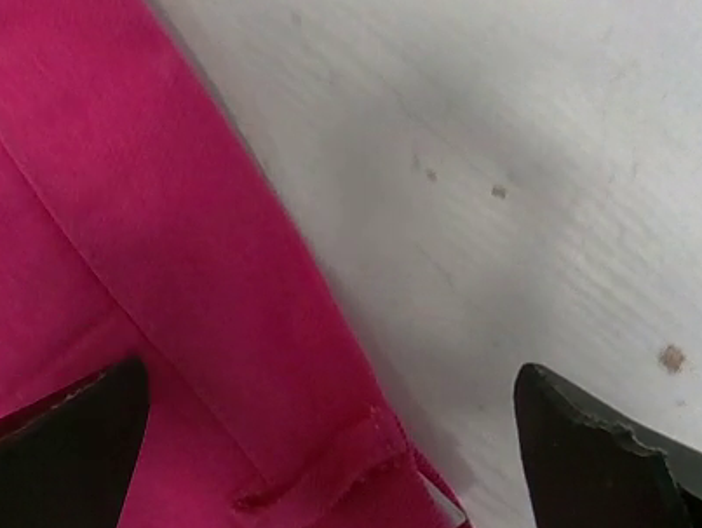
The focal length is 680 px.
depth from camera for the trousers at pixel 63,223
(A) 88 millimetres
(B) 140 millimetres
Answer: (B) 140 millimetres
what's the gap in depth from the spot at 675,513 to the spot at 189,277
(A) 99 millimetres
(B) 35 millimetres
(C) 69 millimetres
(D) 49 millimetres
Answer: (C) 69 millimetres
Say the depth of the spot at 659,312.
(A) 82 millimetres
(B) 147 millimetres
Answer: (B) 147 millimetres
